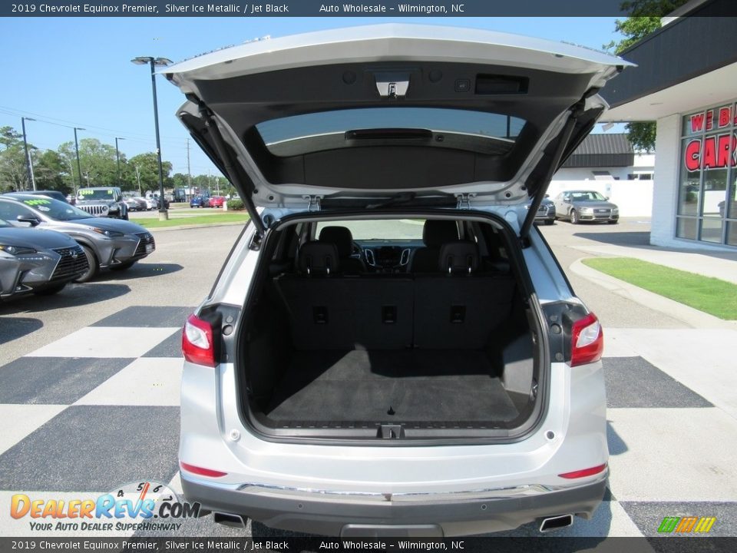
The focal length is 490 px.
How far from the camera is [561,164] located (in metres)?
2.31

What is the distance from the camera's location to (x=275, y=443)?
196cm

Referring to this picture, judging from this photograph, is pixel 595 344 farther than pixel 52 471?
No

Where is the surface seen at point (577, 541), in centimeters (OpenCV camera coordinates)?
(101, 127, 238)

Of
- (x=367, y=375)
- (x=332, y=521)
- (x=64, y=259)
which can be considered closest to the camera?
(x=332, y=521)

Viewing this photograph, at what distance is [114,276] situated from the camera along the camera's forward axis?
368 inches

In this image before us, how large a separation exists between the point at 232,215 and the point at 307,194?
2790cm

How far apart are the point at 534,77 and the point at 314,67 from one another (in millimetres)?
807

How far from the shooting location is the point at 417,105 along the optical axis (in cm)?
204

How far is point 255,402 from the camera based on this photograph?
2.29 m

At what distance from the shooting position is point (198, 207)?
5059cm

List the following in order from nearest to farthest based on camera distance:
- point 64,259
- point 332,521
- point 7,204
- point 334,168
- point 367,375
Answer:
1. point 332,521
2. point 334,168
3. point 367,375
4. point 64,259
5. point 7,204

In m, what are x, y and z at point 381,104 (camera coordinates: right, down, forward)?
(0.05, -0.70, 2.02)

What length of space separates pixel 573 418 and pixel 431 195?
50.7 inches

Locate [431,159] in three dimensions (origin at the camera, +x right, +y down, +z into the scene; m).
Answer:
(0.33, -0.61, 2.57)

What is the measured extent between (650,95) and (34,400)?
477 inches

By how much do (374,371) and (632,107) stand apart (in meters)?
12.0

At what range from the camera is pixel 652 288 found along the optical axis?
7.55 meters

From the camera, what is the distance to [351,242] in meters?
4.48

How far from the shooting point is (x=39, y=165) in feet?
232

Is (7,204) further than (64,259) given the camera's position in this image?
Yes

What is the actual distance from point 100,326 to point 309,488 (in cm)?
518
